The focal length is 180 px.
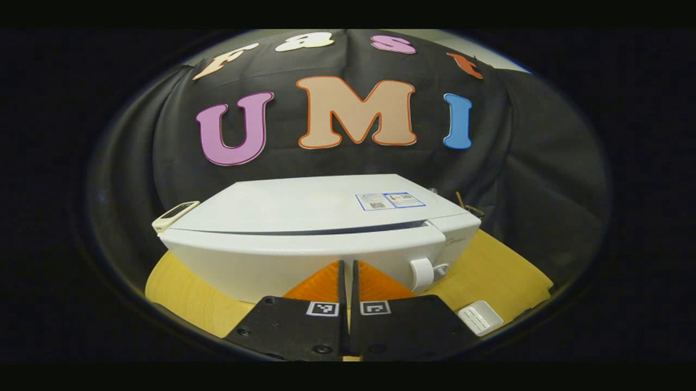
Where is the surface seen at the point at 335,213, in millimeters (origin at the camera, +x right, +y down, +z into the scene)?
(-16, 20, 205)

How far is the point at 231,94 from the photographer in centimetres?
35.5

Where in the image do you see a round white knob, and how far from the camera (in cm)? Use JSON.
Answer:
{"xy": [421, 273], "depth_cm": 15.1}

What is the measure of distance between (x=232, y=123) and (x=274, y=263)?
51.0cm

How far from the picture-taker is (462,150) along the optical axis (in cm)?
56.8

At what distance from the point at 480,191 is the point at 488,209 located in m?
0.160

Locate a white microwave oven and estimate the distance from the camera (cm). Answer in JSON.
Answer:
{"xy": [321, 239], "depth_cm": 15.3}

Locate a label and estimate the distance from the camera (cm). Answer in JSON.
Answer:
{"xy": [390, 200], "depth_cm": 24.6}

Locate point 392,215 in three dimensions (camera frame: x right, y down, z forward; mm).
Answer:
(52, 23, 202)

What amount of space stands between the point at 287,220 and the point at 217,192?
49.2 centimetres

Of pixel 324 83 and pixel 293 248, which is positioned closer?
pixel 293 248

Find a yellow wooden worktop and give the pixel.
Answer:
[505,271]

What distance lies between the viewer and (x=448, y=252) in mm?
197

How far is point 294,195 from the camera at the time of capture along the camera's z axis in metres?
0.263

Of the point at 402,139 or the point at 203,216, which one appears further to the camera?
the point at 402,139

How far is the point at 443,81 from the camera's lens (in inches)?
17.05

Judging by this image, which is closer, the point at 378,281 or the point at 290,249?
the point at 378,281

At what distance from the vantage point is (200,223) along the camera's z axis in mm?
160

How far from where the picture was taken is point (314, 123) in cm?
45.0

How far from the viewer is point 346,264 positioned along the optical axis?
5.83 inches

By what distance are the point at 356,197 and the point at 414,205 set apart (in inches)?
3.32
